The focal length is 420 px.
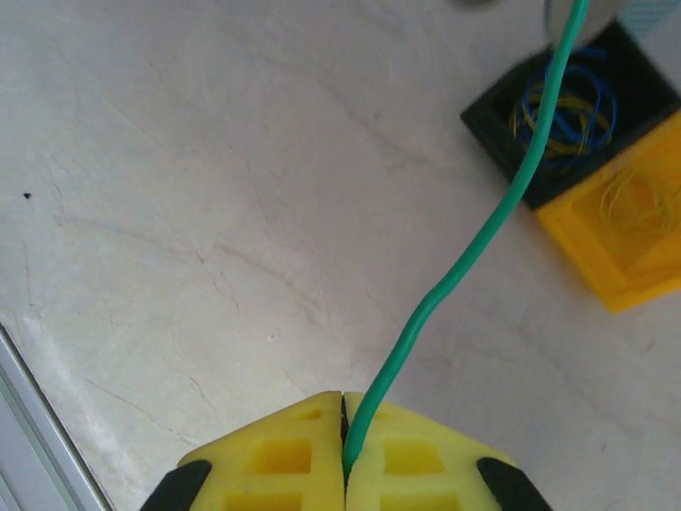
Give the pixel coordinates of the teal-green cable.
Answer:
[468, 267]

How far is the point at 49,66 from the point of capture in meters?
0.38

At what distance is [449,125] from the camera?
442 mm

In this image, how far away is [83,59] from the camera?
38.6 centimetres

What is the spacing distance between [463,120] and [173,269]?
12.16 inches

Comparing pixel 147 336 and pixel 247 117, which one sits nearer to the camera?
pixel 147 336

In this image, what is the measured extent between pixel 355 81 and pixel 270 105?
0.313 feet

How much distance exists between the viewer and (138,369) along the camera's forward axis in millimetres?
328

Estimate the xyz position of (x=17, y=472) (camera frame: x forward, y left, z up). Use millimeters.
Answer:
(297, 228, -154)

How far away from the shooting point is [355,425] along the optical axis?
0.07 meters

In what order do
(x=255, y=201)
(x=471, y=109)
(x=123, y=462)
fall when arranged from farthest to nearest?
(x=471, y=109) → (x=255, y=201) → (x=123, y=462)

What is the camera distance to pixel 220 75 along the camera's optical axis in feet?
1.34

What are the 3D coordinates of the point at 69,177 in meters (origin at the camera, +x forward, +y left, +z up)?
(0.356, 0.229, 0.069)

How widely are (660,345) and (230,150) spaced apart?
470 mm

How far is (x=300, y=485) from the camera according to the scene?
0.06 m

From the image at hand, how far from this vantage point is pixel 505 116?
0.44 m

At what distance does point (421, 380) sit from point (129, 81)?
1.261 ft

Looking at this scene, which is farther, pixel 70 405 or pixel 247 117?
pixel 247 117
